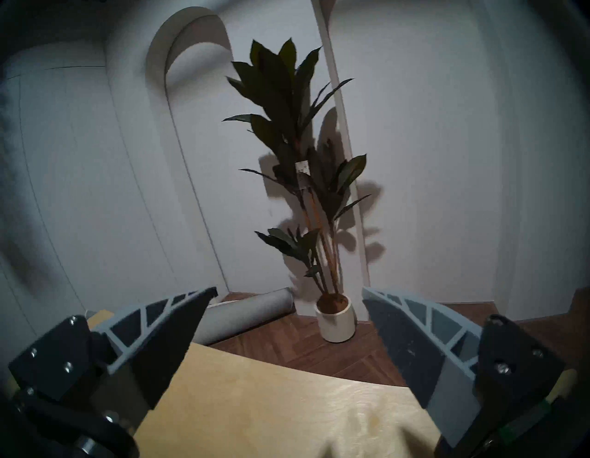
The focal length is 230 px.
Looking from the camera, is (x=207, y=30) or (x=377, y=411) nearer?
(x=377, y=411)

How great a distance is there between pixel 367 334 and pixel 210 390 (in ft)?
3.828

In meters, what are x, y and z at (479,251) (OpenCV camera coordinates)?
(1.082, 0.140, 1.138)

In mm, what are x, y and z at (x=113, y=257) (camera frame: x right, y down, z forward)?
(-1354, 231, 1564)

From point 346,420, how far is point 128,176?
213.6 centimetres

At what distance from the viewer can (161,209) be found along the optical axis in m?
1.798

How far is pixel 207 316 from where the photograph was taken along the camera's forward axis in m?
1.423

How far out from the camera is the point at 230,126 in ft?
4.910

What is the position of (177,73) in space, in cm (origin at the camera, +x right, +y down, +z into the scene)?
(-84.2, -115.3, 150.9)

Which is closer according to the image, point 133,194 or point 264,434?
point 264,434

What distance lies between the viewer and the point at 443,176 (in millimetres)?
1101

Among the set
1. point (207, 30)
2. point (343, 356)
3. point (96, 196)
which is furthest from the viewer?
point (96, 196)

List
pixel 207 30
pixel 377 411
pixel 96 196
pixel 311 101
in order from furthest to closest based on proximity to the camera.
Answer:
pixel 96 196, pixel 207 30, pixel 311 101, pixel 377 411

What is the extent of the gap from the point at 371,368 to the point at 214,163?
5.449 feet

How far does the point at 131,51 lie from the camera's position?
4.425 feet

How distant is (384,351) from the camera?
1124mm

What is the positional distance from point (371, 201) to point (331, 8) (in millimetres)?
1098

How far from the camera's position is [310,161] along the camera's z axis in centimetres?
106.1

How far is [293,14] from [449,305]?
6.093 feet

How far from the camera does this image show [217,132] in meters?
1.557

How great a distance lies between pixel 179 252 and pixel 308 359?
1.397 meters

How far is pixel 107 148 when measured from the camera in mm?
1546

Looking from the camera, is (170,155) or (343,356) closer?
(343,356)
